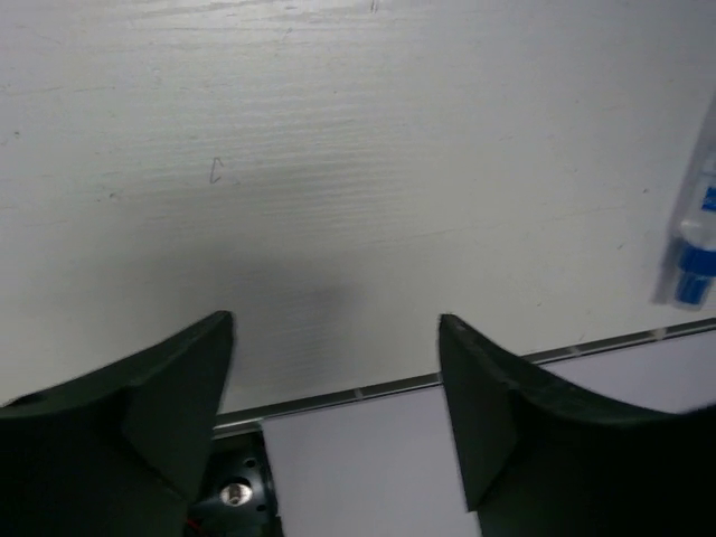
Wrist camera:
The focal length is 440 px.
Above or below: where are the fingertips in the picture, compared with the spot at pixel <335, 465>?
In the picture, the fingertips are above the spot at pixel <335, 465>.
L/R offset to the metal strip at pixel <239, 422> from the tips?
6.0 cm left.
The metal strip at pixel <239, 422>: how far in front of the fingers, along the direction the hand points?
Around 1.4 cm to go.
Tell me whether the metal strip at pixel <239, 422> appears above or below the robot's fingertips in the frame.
In the frame, the metal strip at pixel <239, 422> is below the robot's fingertips.
